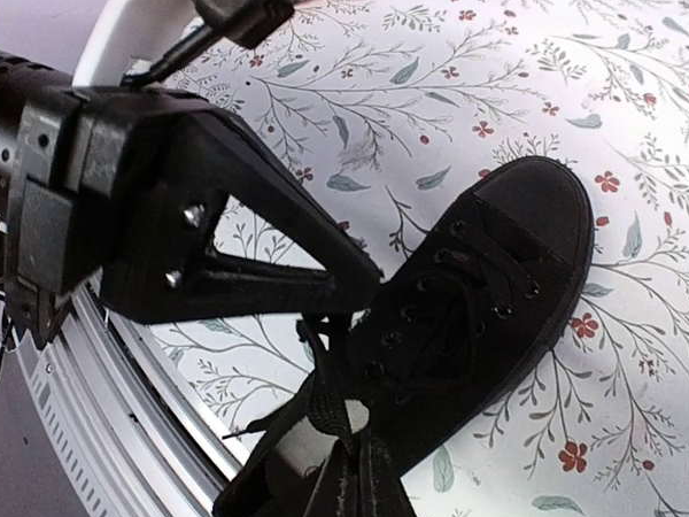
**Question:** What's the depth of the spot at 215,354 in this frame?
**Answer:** About 0.25 m.

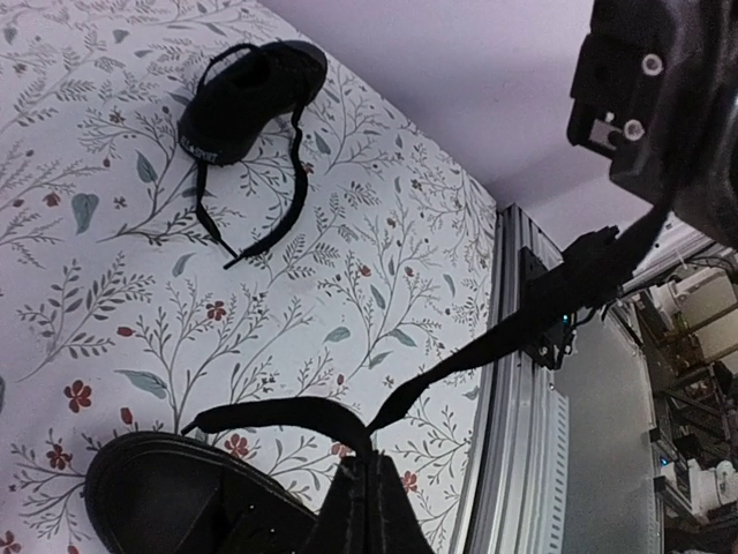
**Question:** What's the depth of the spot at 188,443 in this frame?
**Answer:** About 0.16 m.

